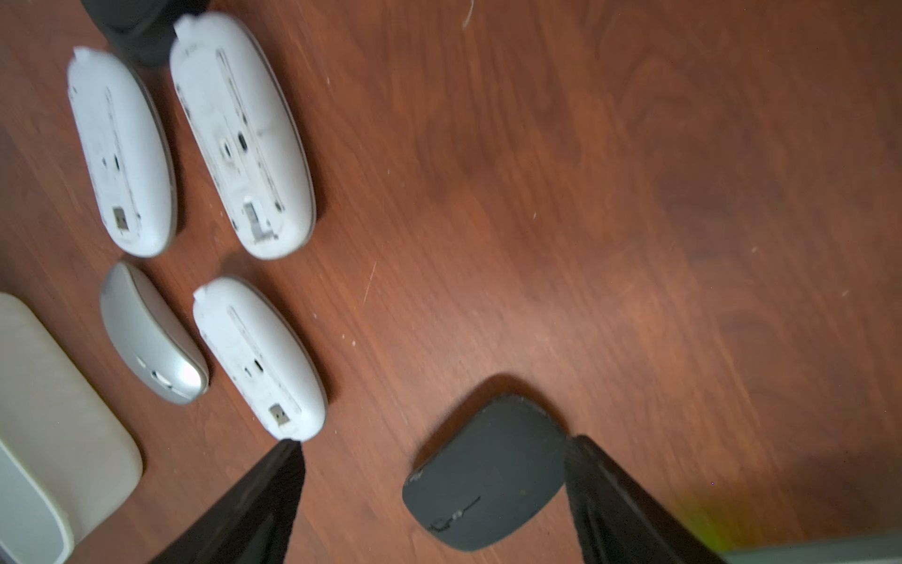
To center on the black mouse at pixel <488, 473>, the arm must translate right.
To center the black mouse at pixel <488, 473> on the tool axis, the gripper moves 0.030 meters right and 0.090 meters down.
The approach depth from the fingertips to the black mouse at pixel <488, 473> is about 0.055 meters.
